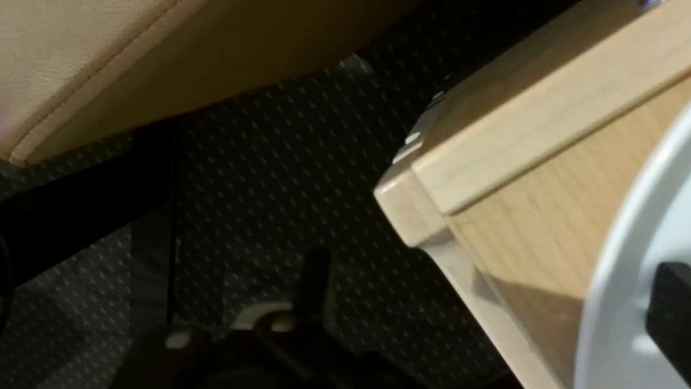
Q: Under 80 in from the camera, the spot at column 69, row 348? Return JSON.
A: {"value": true}
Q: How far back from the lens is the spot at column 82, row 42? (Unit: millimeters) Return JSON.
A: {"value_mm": 223}
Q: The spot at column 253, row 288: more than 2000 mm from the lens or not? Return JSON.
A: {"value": false}
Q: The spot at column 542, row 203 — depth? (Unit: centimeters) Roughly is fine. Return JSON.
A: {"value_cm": 16}
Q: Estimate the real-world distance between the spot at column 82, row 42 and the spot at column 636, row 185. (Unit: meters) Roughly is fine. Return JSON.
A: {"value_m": 0.19}
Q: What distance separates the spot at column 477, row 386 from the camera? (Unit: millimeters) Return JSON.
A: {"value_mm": 1018}
